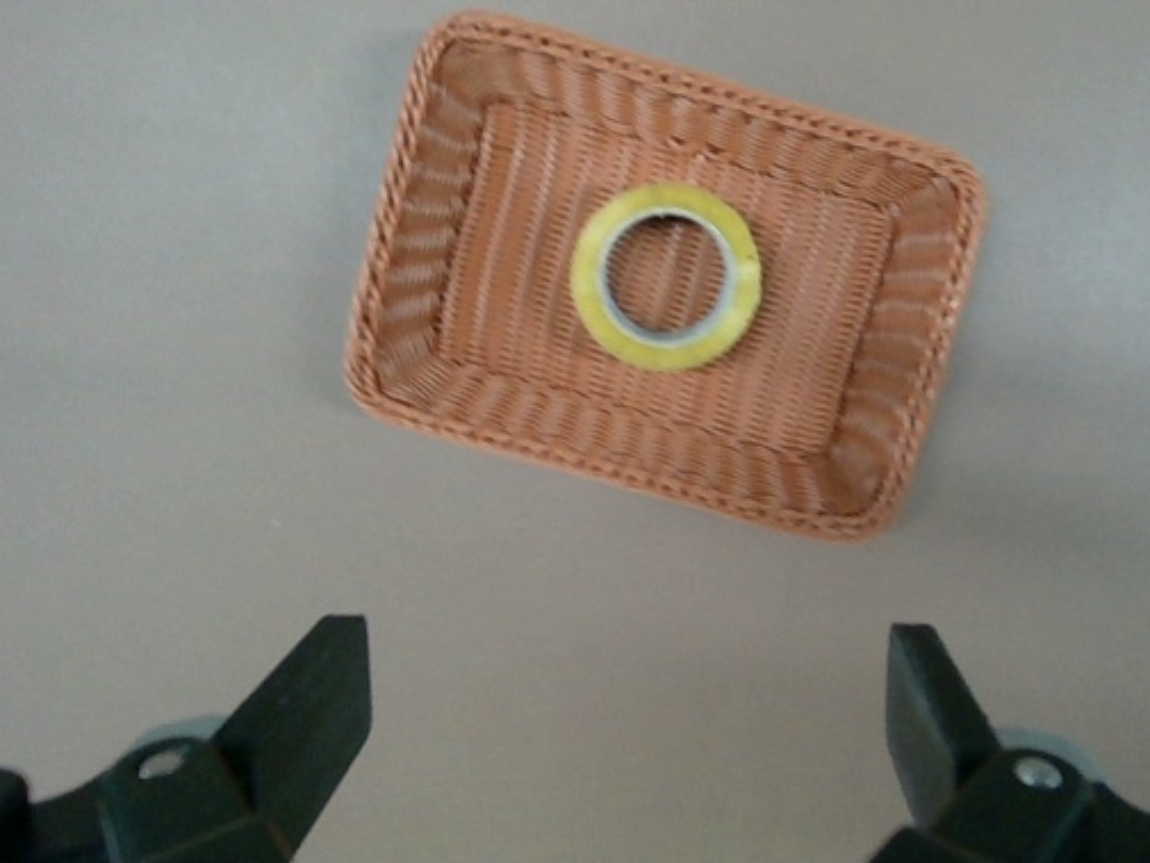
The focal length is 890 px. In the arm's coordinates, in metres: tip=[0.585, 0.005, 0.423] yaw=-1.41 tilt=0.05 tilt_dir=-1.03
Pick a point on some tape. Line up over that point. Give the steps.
Tape: at (668, 276)
Where the gripper would land: (644, 387)
Error right in the image ≈ 0.017 m
Error up in the image ≈ 0.072 m
Image right, in the arm's axes = (cos(yaw), sin(yaw)) = (cos(-1.41), sin(-1.41)) = (0.160, -0.987)
Image up, in the arm's axes = (-sin(yaw), cos(yaw)) = (0.987, 0.160)
Move = error right · image right + error up · image up = 0.017 · (0.160, -0.987) + 0.072 · (0.987, 0.160) = (0.074, -0.005) m
New position = tip + move = (0.585, 0.005) + (0.074, -0.005) = (0.659, 0.000) m
Distance to move = √(0.074² + (-0.005)²) = 0.074 m
Lined up already (within 0.02 m)? 0.074 ≥ 0.02, so no
